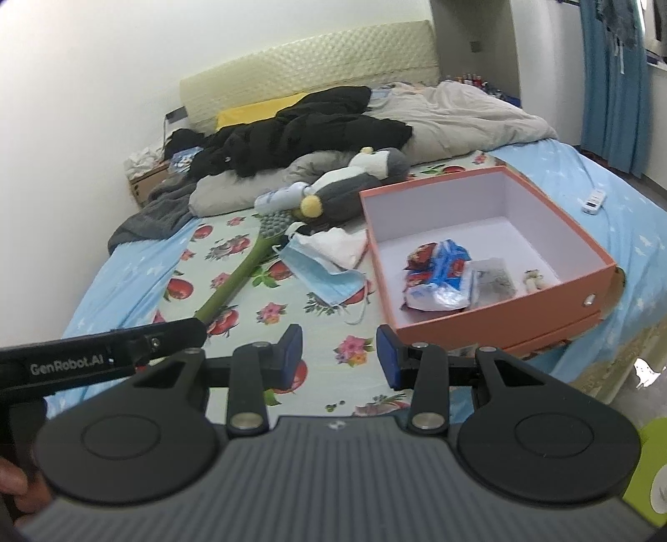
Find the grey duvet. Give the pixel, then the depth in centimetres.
(x=458, y=112), 107.3 centimetres

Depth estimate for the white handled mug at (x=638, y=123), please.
I can't find the white handled mug in this picture.

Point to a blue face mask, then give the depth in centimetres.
(x=325, y=273), 59.1 centimetres

